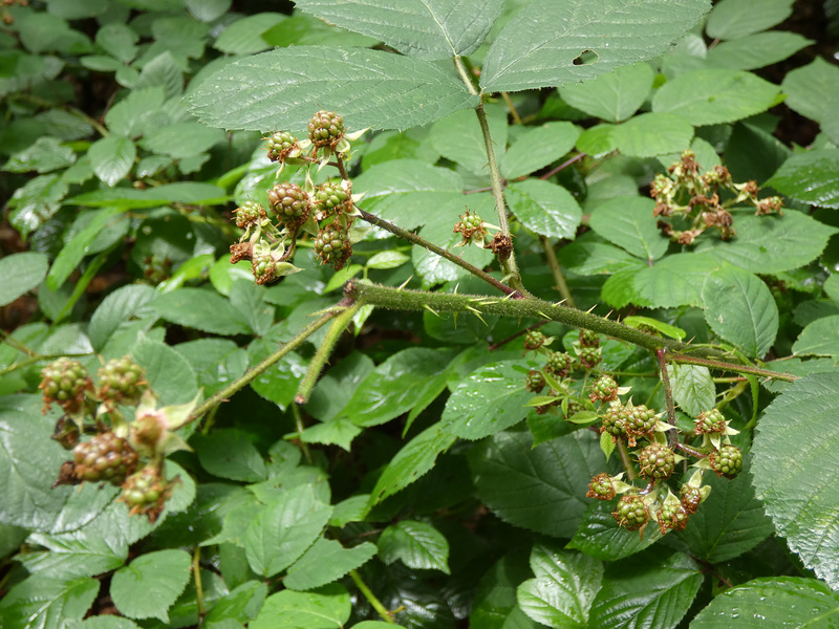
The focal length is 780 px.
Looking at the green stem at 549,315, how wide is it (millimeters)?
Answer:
5 millimetres.
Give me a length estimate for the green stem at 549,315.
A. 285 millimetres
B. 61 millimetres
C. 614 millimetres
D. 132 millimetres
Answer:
D
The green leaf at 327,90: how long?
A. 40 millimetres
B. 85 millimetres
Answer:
B
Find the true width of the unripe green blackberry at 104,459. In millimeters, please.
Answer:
14 millimetres.
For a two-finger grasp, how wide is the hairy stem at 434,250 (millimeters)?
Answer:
2 millimetres.
